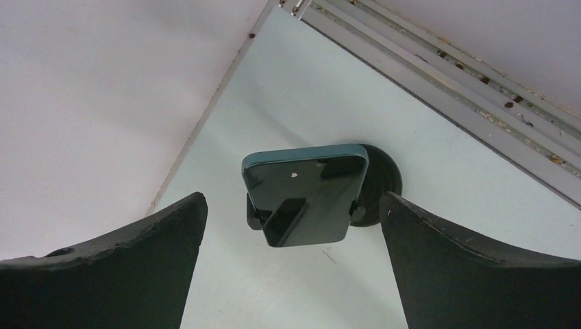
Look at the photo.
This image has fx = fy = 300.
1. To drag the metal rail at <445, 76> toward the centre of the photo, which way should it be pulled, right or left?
left
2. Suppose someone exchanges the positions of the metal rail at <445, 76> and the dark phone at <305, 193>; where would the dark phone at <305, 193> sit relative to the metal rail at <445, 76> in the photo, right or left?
right
